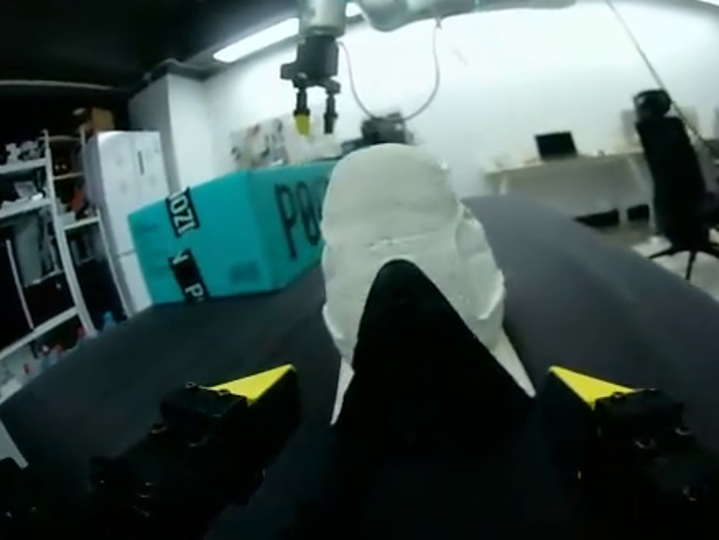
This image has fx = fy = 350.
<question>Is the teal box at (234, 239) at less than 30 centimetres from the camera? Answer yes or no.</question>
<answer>No</answer>
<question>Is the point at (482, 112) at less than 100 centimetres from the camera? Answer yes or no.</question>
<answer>No</answer>
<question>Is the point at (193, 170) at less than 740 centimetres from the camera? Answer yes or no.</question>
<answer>Yes</answer>
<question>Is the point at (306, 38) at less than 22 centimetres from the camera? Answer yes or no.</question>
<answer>No</answer>
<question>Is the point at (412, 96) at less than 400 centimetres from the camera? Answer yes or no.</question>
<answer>Yes</answer>
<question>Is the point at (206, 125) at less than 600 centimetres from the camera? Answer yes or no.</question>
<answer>Yes</answer>
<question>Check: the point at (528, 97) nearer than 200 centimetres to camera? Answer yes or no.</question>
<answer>No</answer>
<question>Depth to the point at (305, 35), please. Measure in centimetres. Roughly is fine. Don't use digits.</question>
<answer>Fifty-two centimetres</answer>
